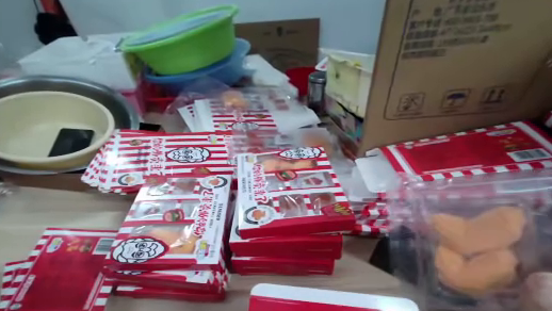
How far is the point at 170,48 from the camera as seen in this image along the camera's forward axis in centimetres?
79.0

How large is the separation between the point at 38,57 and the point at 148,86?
10.15 inches

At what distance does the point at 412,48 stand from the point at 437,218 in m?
0.299

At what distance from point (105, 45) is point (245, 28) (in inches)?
44.92

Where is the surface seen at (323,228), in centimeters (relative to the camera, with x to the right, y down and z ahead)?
(5.2, 10.7, 35.8)

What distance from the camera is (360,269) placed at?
1.399ft

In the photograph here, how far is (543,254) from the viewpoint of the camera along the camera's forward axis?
23.4 centimetres

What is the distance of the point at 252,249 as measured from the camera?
0.374 metres

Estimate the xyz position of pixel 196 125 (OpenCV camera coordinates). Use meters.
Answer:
(-0.178, -0.084, 0.776)

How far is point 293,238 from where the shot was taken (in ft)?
1.180

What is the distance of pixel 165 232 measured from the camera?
375 millimetres

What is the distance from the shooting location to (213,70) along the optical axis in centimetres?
89.3

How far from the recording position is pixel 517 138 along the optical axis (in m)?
0.486

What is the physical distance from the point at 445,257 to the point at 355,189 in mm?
248

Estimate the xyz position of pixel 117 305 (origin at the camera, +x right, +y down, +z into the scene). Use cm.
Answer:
(-21.8, 27.0, 40.1)

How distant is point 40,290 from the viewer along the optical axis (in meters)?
0.363

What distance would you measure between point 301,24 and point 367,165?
167.3 cm

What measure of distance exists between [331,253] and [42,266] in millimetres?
386
